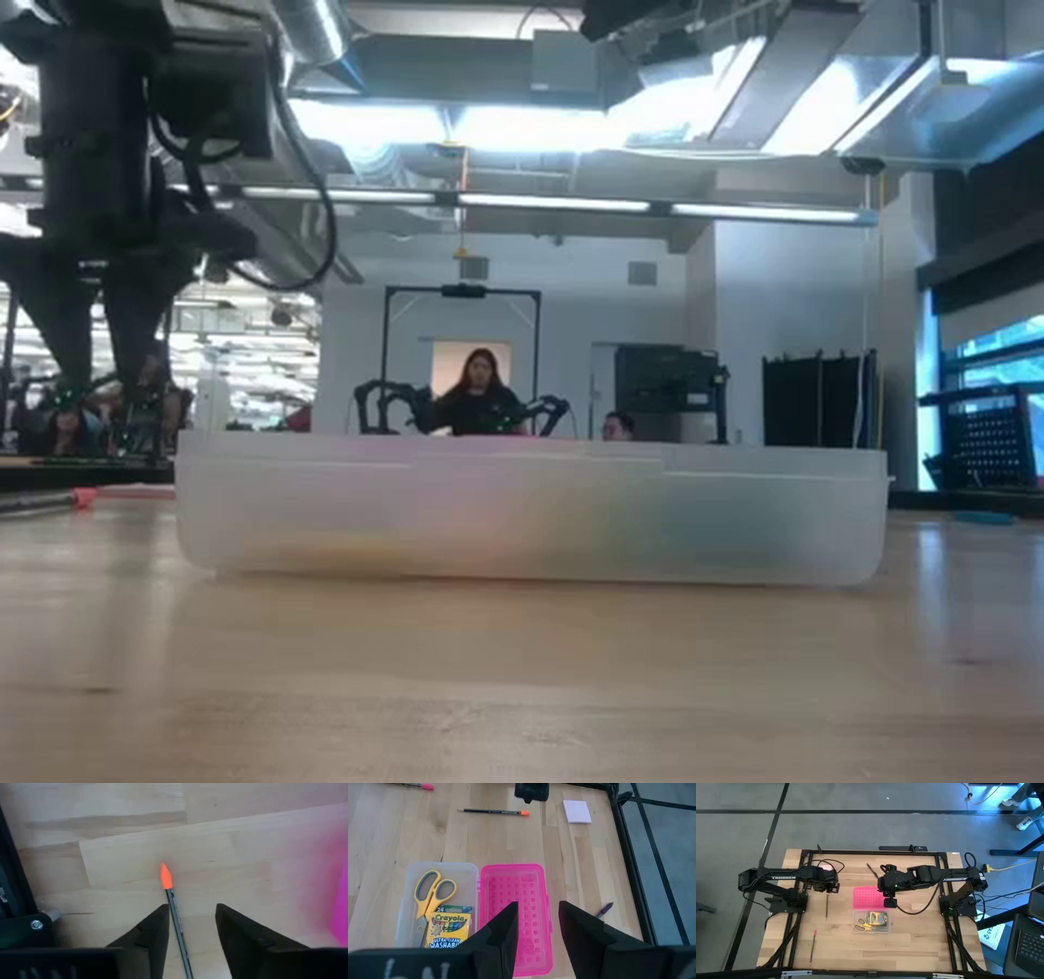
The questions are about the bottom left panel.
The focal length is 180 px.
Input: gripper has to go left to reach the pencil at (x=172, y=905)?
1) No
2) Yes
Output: 2
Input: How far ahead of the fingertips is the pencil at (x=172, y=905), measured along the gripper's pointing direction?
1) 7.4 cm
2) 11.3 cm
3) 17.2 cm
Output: 1
